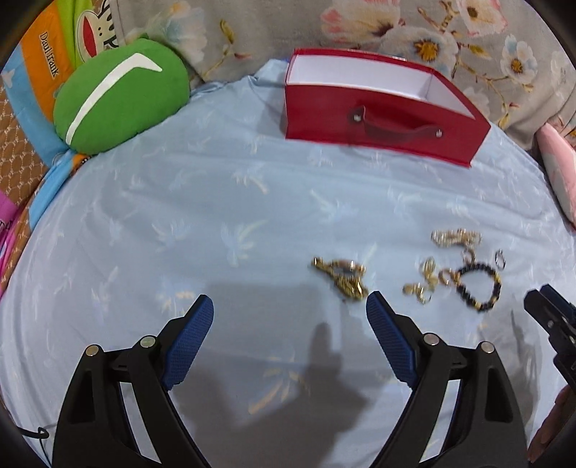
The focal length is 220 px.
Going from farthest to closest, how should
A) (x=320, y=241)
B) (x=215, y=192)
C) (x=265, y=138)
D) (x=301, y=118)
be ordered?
(x=265, y=138), (x=301, y=118), (x=215, y=192), (x=320, y=241)

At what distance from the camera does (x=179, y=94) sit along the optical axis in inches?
15.96

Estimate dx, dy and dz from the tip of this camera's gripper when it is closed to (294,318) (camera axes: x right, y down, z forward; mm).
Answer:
(5, 26, 21)

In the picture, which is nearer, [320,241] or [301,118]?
[320,241]

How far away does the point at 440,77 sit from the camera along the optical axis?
30.7 cm

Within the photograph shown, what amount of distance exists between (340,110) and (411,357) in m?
0.282

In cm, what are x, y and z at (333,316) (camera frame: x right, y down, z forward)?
(3.3, 6.1, 15.2)

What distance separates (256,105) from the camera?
36.3cm

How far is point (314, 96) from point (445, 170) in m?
0.225

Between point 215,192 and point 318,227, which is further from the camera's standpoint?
point 215,192

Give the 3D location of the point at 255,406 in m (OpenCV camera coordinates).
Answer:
(-0.022, 0.113, 0.112)

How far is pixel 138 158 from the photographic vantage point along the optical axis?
299 mm

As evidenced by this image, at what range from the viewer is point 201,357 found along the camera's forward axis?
131 mm

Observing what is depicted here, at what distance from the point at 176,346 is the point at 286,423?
0.315 ft

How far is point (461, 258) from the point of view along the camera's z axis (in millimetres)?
176

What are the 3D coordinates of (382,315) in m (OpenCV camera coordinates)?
(0.044, 0.038, 0.091)

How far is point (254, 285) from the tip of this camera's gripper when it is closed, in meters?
0.046

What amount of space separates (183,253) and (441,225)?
0.266 metres

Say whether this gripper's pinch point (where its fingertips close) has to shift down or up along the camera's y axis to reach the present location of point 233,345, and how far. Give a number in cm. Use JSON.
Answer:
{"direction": "down", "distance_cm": 4.4}

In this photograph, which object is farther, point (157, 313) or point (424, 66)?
point (424, 66)

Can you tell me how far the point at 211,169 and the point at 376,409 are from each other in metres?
0.299

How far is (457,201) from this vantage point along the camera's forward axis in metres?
0.225

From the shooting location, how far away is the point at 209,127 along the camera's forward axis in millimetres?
337

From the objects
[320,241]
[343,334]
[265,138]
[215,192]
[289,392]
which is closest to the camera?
[289,392]

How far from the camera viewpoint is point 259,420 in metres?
0.105

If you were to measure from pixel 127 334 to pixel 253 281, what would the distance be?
122 millimetres

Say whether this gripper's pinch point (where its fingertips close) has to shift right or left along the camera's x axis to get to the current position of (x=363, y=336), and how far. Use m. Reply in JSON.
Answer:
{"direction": "right", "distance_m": 0.055}
